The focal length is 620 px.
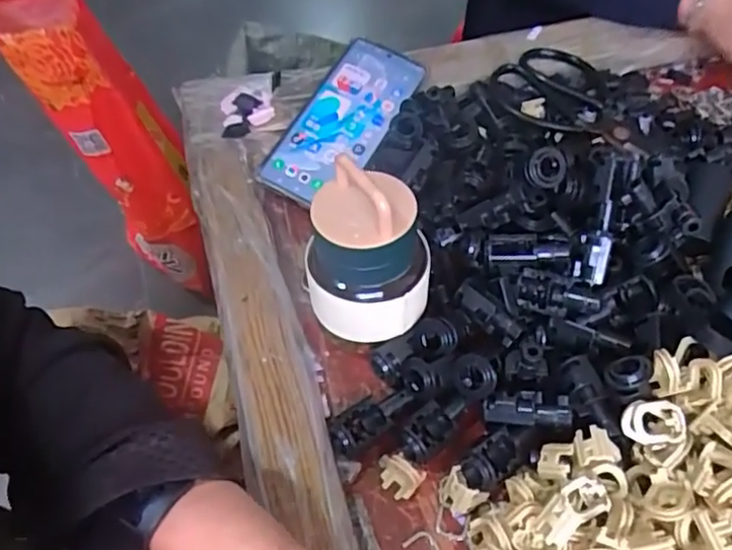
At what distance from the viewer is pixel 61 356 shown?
29.6 centimetres

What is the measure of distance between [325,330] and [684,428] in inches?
8.73

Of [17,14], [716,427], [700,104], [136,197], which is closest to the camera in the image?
[716,427]

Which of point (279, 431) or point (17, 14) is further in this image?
point (17, 14)

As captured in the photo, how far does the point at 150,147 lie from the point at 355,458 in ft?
2.322

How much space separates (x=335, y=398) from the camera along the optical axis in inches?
15.94

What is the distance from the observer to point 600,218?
412 millimetres

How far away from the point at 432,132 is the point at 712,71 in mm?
321

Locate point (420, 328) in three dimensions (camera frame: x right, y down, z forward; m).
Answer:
(0.035, 0.034, 0.399)

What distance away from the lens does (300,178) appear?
505 mm

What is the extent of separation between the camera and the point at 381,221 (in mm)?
336

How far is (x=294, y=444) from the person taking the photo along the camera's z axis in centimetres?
36.9

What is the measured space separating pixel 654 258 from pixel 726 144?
20.2 cm

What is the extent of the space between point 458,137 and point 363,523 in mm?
288

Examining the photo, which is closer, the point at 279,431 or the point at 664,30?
the point at 279,431

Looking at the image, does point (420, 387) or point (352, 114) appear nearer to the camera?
point (420, 387)

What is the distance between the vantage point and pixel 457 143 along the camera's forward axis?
48.1 cm

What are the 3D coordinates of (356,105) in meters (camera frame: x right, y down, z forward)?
(-0.008, -0.144, 0.530)

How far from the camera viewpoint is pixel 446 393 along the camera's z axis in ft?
1.262

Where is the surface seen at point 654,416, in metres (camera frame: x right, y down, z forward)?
(0.157, 0.077, 0.330)

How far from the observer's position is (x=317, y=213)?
1.179 feet

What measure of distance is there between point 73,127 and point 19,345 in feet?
2.210

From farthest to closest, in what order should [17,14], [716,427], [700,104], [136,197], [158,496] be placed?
[136,197] > [17,14] > [700,104] > [716,427] > [158,496]
